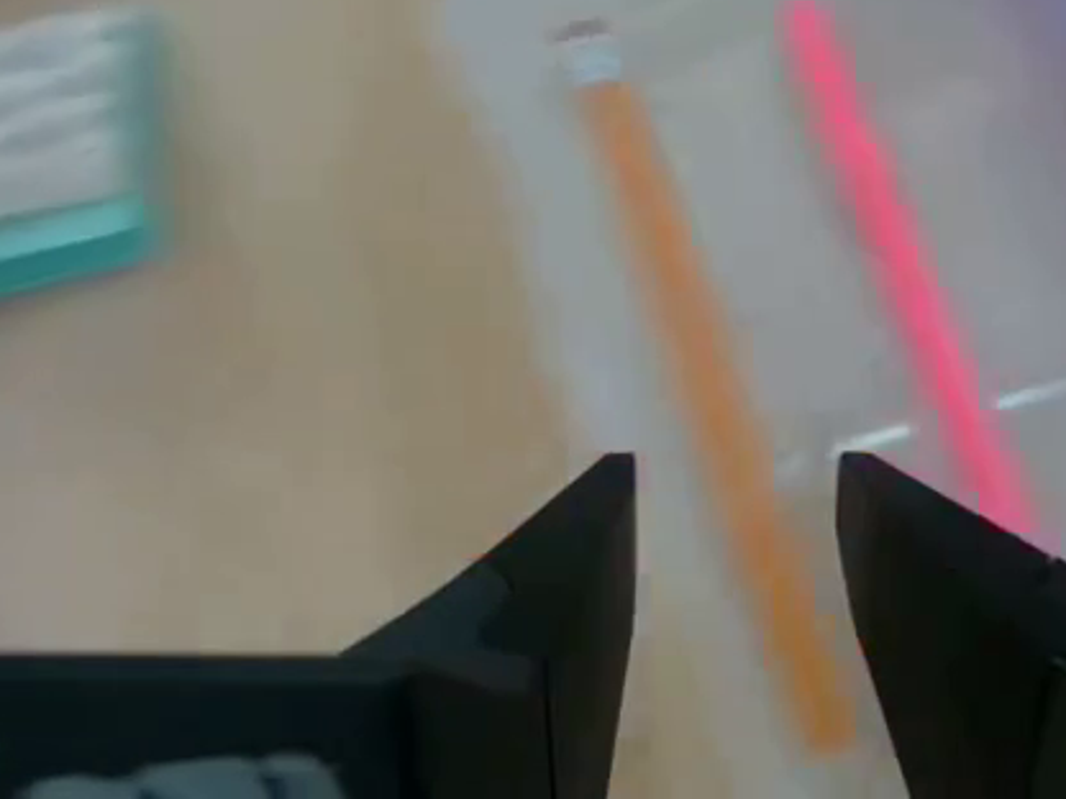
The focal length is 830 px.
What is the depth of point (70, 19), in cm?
23.5
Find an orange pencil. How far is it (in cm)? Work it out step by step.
Position in the image: (729, 436)
Edges: (580, 25), (840, 748)
Span in pixels = sqrt((840 - 580)^2 + (748 - 25)^2) = 768 px
True span ≈ 18.5 cm
Depth = focal length * true span / span in pixels = 830 * 18.5 / 768 = 20.0 cm
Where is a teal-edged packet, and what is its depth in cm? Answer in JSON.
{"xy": [39, 244], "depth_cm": 21.3}
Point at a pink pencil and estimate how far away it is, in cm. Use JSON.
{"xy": [864, 167], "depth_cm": 19.9}
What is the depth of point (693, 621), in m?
0.179
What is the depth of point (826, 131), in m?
0.203
